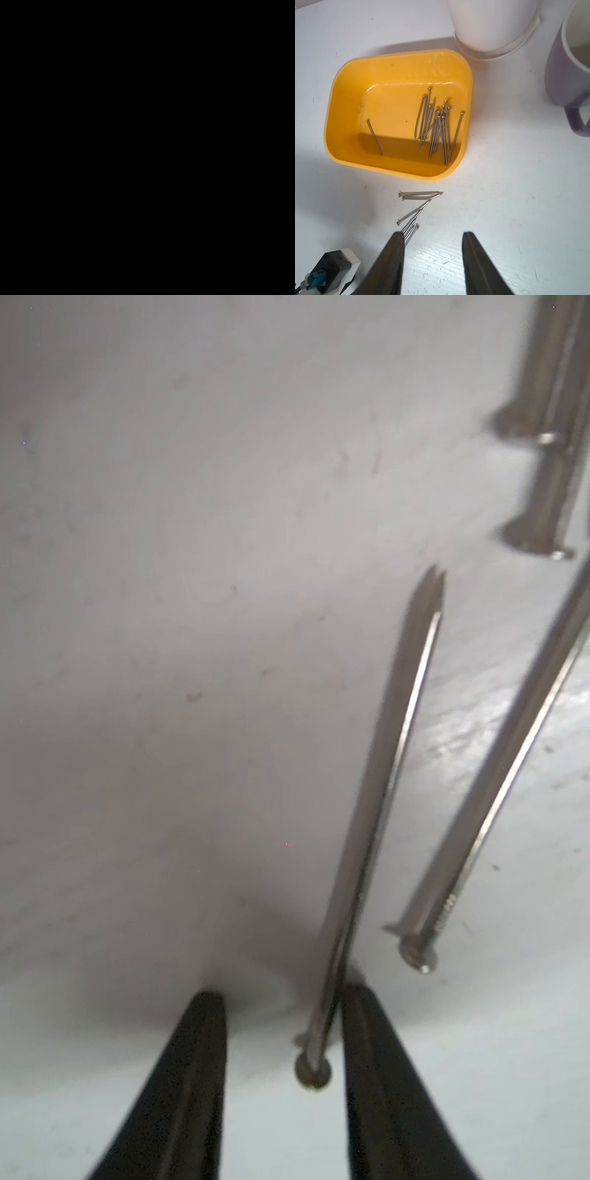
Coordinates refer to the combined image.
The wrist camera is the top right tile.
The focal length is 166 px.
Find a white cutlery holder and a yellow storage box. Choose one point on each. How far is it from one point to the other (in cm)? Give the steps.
White cutlery holder: pixel (491, 25), depth ≈ 19.3 cm
Yellow storage box: pixel (334, 102), depth ≈ 28.9 cm
Offset in the image plane ≈ 24.7 cm
Depth offset = 28.9 − 19.3 = 9.6 cm
Straight-line distance = √(offset in the image plane² + depth offset²) = √(24.7² + 9.6²) = 26.5 cm
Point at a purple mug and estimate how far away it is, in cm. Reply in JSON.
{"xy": [578, 77], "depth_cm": 14.1}
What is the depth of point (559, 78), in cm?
16.8
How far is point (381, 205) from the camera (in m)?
0.303
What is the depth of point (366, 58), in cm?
26.5
